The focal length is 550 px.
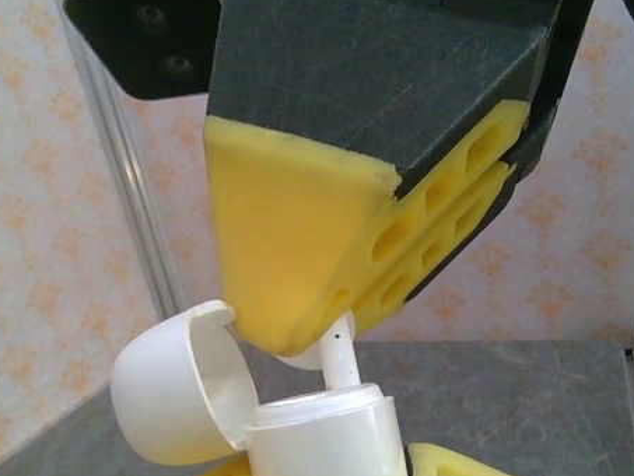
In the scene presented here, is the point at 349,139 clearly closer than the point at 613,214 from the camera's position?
Yes

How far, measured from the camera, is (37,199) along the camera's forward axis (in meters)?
0.79

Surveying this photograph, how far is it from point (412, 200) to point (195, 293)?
0.91m

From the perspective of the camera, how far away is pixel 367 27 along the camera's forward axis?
90 mm

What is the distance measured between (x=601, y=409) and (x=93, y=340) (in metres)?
0.70

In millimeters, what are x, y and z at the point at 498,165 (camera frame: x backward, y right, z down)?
(-113, 37, -15)

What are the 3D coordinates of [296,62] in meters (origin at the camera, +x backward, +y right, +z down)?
(-0.090, -0.003, -0.028)

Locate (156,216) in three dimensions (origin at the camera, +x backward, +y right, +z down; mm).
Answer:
(-934, -269, -35)

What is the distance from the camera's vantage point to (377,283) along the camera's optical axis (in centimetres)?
10.3

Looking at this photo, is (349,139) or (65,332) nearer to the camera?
(349,139)

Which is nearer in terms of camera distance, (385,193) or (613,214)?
(385,193)

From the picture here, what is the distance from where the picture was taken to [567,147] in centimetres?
65.9

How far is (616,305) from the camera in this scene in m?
0.69

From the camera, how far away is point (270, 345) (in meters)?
0.10

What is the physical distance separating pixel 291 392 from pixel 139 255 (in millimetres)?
406

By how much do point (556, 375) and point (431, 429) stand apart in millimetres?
162

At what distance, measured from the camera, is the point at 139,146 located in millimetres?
912

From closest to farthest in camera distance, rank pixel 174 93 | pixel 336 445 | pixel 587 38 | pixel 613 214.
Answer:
pixel 336 445 < pixel 174 93 < pixel 587 38 < pixel 613 214

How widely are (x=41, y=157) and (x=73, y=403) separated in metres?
0.36

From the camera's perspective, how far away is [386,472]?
7.5cm

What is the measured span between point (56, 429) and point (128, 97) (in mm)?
509

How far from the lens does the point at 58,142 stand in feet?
2.71

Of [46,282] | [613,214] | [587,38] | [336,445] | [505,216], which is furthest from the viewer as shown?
[46,282]
